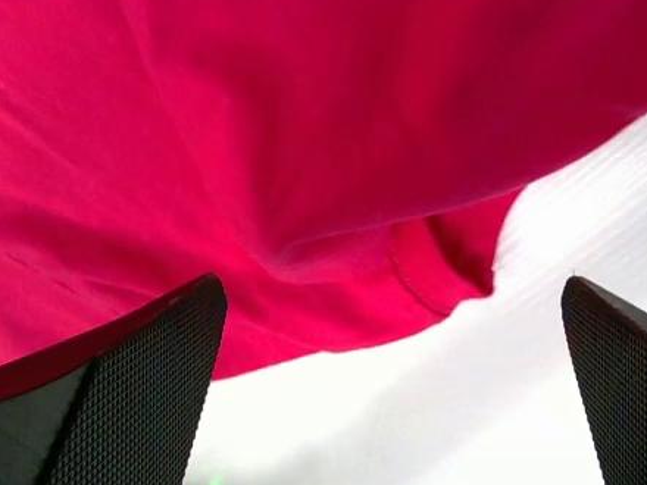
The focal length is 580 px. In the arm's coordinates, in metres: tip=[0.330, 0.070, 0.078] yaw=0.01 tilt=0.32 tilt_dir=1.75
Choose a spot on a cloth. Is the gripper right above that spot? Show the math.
Cloth: at (288, 80)
Where the gripper would land: (400, 199)
Gap right in the picture ≈ -0.036 m
Gap up in the picture ≈ 0.034 m
Picture right, in the arm's axes = (cos(yaw), sin(yaw)) = (cos(0.01), sin(0.01)) = (1.000, 0.010)
Picture up, in the arm's axes = (-sin(yaw), cos(yaw)) = (-0.010, 1.000)
Move = gap right × picture right + gap up × picture up = -0.036 × (1.000, 0.010) + 0.034 × (-0.010, 1.000) = (-0.036, 0.034) m
Goal = tip + move = (0.330, 0.070) + (-0.036, 0.034) = (0.294, 0.104) m
Distance to move = √((-0.036)² + 0.034²) = 0.050 m
Lined up (within 0.02 m)? 0.050 ≥ 0.02, so no
